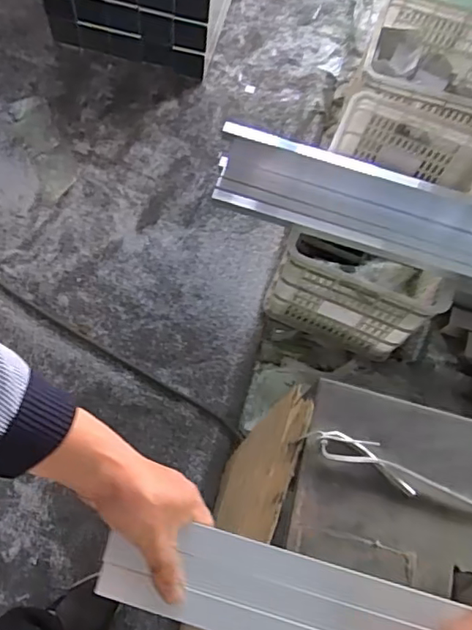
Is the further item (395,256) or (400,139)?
(400,139)

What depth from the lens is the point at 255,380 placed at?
148.0cm

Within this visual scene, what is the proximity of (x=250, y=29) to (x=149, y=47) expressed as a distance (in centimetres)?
41.2

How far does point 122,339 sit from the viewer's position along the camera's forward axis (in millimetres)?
1469

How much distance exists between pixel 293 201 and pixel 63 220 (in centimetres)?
68.3

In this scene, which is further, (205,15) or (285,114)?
(285,114)

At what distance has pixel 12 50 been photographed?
1816 mm

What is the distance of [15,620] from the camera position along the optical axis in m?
1.028

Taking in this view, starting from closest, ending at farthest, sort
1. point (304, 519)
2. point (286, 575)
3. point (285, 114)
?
point (286, 575), point (304, 519), point (285, 114)

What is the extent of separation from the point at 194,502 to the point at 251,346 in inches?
42.10

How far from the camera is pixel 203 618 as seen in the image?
17.17 inches

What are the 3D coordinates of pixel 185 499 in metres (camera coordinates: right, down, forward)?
(-0.044, 0.154, 0.451)

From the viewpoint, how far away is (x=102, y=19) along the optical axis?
175.9 cm

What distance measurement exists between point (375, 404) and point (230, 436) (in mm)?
832

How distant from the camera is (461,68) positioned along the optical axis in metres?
1.919

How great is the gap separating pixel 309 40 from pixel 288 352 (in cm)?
114.6

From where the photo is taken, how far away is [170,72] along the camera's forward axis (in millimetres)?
1905

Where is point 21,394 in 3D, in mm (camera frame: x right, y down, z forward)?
(-150, 56, 368)

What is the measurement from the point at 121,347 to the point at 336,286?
0.565 metres

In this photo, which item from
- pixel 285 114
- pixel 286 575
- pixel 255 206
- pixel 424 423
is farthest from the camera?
pixel 285 114

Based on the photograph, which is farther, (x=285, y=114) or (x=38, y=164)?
(x=285, y=114)

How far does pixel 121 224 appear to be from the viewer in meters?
1.621

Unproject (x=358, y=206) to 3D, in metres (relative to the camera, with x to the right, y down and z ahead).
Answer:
(0.256, -0.231, 1.324)
